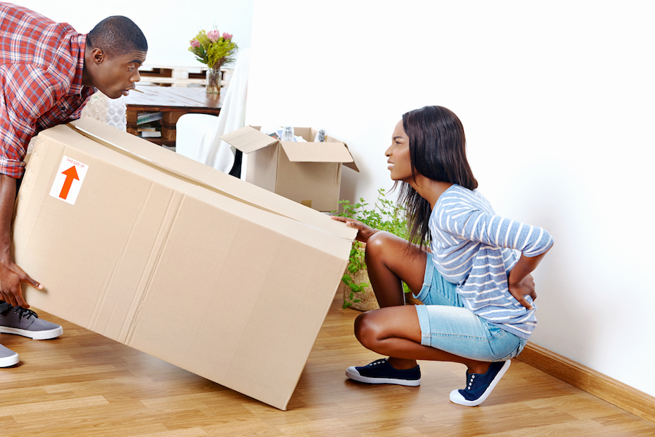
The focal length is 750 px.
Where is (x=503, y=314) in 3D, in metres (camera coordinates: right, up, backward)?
(0.40, -0.22, -1.74)

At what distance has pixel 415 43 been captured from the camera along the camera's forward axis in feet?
8.47

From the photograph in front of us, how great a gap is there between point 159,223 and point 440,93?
1.23 metres

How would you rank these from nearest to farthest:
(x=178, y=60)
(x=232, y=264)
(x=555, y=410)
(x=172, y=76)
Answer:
(x=232, y=264) → (x=555, y=410) → (x=172, y=76) → (x=178, y=60)

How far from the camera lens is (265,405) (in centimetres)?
173

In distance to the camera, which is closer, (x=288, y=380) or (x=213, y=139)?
(x=288, y=380)

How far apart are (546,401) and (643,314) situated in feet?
1.05

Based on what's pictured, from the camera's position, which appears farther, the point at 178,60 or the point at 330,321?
the point at 178,60

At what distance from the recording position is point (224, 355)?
165 centimetres

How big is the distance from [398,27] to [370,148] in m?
0.45

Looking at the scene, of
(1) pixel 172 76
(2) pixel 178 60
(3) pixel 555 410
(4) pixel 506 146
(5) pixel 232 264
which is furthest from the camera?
(2) pixel 178 60

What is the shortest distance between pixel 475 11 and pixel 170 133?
107 inches

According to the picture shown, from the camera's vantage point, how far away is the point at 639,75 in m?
1.89

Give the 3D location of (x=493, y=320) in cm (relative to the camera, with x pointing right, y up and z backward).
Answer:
(38, -23, -174)

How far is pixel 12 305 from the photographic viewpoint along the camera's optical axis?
179 cm

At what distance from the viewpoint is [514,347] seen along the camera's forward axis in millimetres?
1774

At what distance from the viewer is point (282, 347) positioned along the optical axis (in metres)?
1.64

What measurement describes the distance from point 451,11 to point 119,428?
1639 millimetres

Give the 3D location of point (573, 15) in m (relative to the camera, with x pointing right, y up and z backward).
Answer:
(0.65, 0.54, -2.04)

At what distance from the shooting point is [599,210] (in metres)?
1.99

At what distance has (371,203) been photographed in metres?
2.83

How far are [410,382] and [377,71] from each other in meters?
1.27

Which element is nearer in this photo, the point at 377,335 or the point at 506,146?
the point at 377,335
